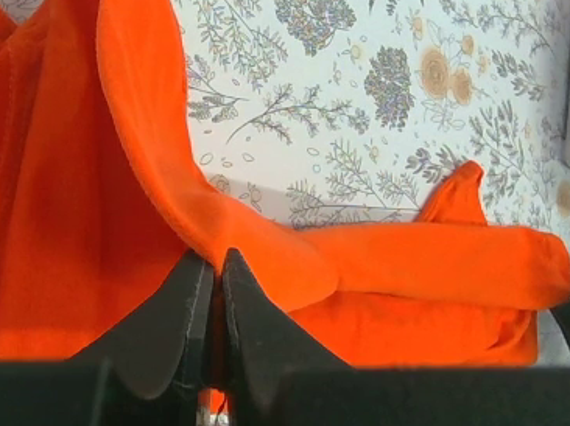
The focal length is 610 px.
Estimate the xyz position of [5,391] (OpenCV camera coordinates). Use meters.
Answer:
(-0.015, 0.010, 0.031)

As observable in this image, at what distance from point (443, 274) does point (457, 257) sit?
2.4 centimetres

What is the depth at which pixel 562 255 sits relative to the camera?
0.58 m

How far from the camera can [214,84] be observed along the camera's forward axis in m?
0.34

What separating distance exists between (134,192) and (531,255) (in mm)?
414

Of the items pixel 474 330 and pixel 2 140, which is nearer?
pixel 2 140

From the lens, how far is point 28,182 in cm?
24.4

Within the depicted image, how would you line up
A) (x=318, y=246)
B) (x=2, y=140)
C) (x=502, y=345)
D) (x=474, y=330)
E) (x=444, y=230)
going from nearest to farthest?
(x=2, y=140) → (x=318, y=246) → (x=444, y=230) → (x=474, y=330) → (x=502, y=345)

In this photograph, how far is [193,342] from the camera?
0.09 m

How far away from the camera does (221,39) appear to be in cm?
34.5

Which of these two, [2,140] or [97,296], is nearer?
[2,140]

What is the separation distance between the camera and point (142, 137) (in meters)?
0.17

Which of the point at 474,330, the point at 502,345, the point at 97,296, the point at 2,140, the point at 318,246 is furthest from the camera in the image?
the point at 502,345

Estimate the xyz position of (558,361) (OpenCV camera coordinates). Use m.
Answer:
(0.271, 0.148, 0.646)

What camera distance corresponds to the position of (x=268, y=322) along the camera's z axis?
95mm

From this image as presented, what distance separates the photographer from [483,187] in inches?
21.71

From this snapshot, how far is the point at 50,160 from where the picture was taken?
0.25m

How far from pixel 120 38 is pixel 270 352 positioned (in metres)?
0.14

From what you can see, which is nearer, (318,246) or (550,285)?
(318,246)

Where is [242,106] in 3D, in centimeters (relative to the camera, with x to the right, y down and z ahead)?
(-2.5, -6.3, 35.7)

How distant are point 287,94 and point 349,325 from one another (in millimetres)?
153

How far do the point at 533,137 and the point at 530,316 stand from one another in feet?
0.56

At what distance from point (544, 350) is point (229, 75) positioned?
0.45 metres
